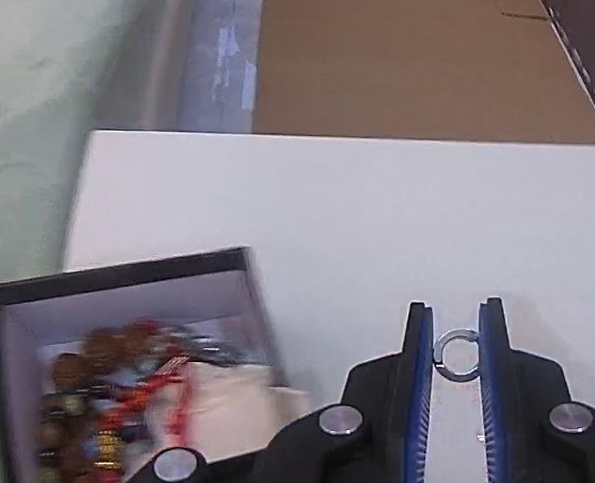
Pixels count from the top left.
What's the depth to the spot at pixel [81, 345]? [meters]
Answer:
0.217 meters.
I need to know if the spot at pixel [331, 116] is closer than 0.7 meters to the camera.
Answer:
No.
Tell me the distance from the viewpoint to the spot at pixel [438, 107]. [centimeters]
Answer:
95.2 centimeters.
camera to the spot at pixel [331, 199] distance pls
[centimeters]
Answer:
28.7 centimeters.
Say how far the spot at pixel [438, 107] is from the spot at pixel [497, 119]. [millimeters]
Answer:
117 millimeters.
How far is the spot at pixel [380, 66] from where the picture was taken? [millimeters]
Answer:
997 millimeters.
